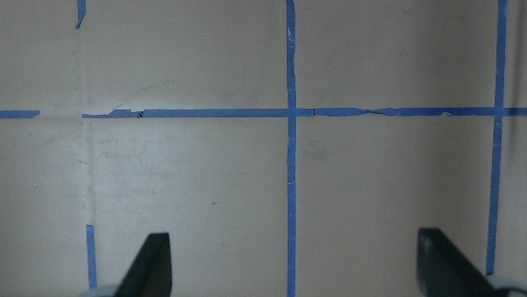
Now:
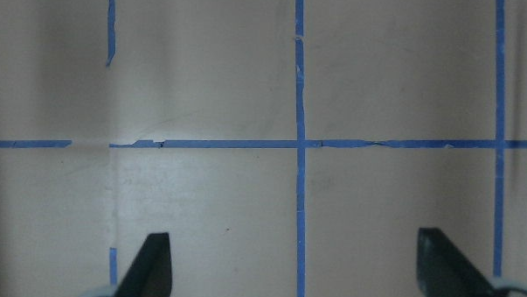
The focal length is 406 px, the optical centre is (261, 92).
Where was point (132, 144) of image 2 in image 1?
[108, 115]
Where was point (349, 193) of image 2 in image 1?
[342, 163]
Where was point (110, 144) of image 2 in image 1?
[83, 115]
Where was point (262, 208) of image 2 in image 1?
[250, 181]
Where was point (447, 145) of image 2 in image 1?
[445, 113]
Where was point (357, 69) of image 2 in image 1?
[352, 32]
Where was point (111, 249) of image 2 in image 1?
[88, 226]
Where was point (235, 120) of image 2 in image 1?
[221, 87]
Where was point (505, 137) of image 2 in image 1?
[504, 105]
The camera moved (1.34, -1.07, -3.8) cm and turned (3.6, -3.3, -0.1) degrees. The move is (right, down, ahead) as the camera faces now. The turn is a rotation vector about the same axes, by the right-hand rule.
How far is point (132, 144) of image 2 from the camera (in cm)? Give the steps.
Same point in image 1: (108, 115)
Lens distortion: small
With the camera's turn undone = (108, 115) rotated by (-3.6, 3.3, 0.1) degrees = (133, 140)
Disparity in y = 140 − 144 = -4 px, too small to triangulate
Depth ≈ 53.0 cm
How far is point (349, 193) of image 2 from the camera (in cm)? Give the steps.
Same point in image 1: (342, 163)
Lens distortion: small
With the camera's turn undone = (342, 163) rotated by (-3.6, 3.3, 0.1) degrees = (368, 191)
Disparity in x = 368 − 349 = 19 px
Pixels from centre = 368 − 261 = 107 px
Depth = (focal length × move right − pixels from centre × move ahead) / disparity = (406 × 1.34 − 107 × (-3.8)) / 19 = (544.04 − (-406.6)) / 19 = 950.64 / 19 = 50.0 cm
